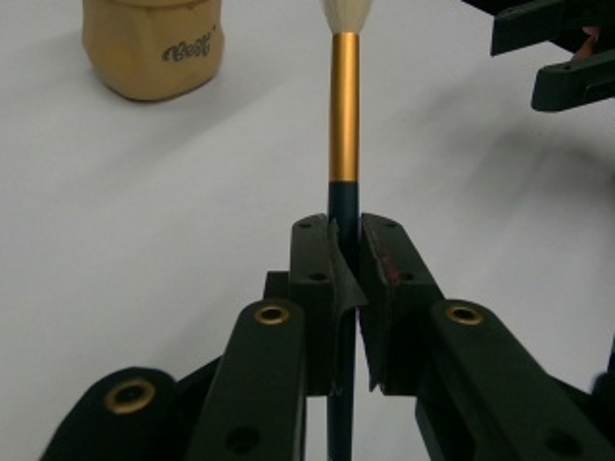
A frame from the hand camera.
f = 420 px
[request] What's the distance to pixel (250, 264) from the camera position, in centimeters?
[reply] about 20.8 centimeters
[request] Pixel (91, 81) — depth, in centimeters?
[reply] about 26.3 centimeters
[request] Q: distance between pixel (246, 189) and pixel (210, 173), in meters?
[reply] about 0.023 meters
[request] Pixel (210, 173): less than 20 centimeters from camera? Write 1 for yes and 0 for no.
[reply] 0
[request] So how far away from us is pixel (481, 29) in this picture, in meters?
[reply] about 0.413 meters
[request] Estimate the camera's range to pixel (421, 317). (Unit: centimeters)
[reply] about 7.4 centimeters
